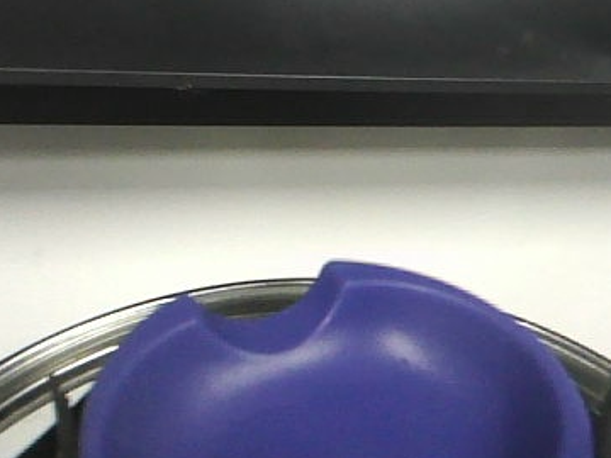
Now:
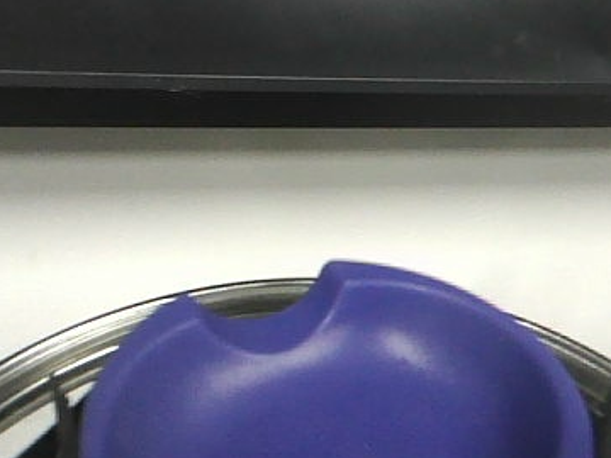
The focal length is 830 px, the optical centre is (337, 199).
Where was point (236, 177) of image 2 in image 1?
[241, 176]
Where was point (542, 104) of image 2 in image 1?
[548, 103]
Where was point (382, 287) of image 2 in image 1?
moved
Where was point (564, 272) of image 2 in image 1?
[569, 272]
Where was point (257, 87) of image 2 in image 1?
[262, 86]
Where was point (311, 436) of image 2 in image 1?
moved
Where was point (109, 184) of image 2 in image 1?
[113, 183]
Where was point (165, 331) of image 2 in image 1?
on the gripper
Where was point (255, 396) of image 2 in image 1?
moved
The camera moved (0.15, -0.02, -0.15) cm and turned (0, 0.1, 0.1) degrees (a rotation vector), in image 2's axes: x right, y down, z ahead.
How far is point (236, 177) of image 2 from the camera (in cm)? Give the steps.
Match in image 1: (241, 176)
Lens distortion: small
Corrected for the turn = (241, 176) rotated by (0, -0.1, -0.1) degrees = (239, 176)
Parallax in x = 239 - 236 = 3 px, too small to triangulate
Depth by eye: about 43.6 cm
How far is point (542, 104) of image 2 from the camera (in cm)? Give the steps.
Match in image 1: (548, 103)
Lens distortion: small
Corrected for the turn = (548, 103) rotated by (0, -0.1, -0.1) degrees = (546, 103)
Parallax in x = 546 - 542 = 4 px, too small to triangulate
Depth by eye: about 40.3 cm
